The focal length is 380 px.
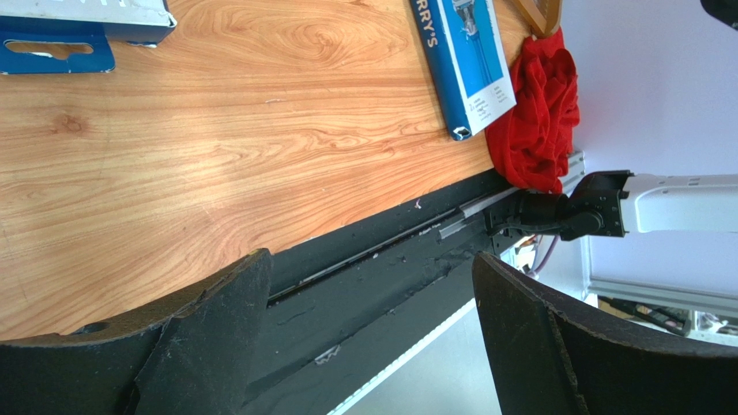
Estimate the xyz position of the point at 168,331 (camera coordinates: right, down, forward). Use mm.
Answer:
(-41, 24, 73)

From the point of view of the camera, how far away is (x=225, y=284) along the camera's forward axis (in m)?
0.102

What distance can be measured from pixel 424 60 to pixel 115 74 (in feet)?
0.997

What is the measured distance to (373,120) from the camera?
0.371m

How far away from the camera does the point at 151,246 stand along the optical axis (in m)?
0.240

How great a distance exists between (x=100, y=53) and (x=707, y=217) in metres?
0.555

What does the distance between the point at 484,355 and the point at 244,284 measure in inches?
19.01

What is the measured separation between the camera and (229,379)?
0.104 m

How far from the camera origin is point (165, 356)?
0.072 meters

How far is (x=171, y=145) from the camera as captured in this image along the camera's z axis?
246mm

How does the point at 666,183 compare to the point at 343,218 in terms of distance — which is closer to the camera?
the point at 343,218

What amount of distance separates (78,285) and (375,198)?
24.3 cm

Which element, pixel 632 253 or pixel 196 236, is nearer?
pixel 196 236

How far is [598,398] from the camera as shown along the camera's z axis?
0.065m

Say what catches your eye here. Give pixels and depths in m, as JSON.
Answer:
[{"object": "black rail strip", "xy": [390, 285], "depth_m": 0.389}]

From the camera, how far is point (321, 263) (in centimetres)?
34.2

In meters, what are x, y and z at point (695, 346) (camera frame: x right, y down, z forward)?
(0.050, 0.021, 0.057)

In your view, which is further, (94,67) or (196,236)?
(196,236)
